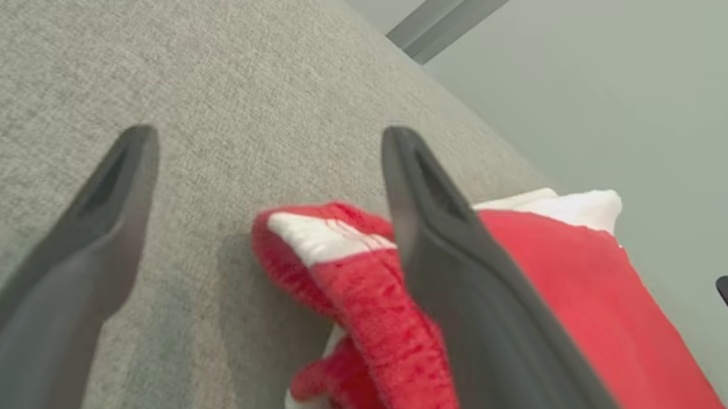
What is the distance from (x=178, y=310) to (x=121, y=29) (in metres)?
0.082

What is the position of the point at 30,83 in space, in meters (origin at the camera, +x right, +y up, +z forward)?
(-0.077, 0.027, 0.120)

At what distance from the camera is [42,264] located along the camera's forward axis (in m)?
0.072

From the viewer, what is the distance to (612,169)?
2.476 feet

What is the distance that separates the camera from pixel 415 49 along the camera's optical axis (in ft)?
2.101

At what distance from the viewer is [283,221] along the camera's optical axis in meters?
0.129

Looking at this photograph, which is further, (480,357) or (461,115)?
(461,115)

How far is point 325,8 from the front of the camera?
27.0cm

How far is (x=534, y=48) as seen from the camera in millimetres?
641

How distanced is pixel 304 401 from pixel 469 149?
18.8cm

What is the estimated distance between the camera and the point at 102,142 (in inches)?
5.04

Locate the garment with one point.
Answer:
[591,317]

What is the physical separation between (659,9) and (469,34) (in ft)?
0.603

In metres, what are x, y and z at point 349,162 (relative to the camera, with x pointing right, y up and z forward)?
(-0.005, 0.015, 0.205)

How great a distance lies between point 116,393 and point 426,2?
55.9cm

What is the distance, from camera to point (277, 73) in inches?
7.80

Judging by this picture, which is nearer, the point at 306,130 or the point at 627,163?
the point at 306,130

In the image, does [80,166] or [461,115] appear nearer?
[80,166]
